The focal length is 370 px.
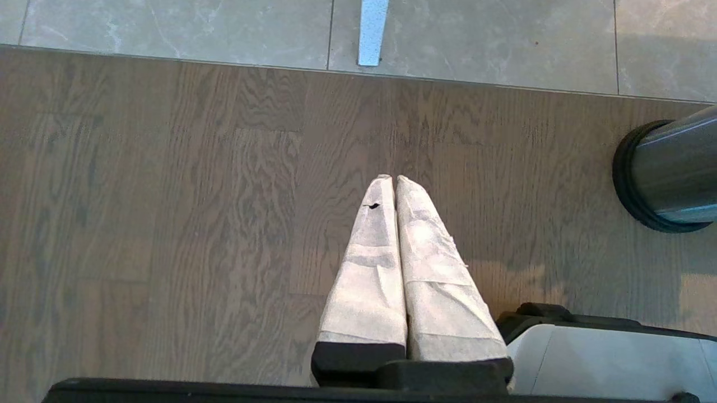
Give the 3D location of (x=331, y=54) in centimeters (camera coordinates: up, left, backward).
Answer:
(31.2, 5.6, -74.2)

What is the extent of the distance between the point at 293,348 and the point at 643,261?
69.9 centimetres

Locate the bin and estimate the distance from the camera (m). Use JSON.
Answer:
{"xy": [673, 173], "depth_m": 0.622}

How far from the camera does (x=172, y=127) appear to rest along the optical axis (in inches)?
27.69

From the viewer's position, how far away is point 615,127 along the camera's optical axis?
74.6 centimetres

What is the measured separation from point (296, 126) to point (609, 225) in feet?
2.136

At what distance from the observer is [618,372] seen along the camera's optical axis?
0.434 meters

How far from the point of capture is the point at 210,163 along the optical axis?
697 mm

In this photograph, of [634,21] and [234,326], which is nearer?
[234,326]

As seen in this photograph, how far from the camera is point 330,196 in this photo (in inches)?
27.61

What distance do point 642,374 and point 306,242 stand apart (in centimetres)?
52.4

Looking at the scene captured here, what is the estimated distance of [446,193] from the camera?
71.3cm

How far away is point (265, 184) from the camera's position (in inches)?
27.44

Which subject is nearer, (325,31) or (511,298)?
(511,298)

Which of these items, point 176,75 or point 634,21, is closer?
point 176,75

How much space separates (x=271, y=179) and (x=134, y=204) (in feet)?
0.855

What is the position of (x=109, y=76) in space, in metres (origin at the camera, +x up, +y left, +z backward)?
(0.258, 0.492, -0.712)

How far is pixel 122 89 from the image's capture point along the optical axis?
710mm
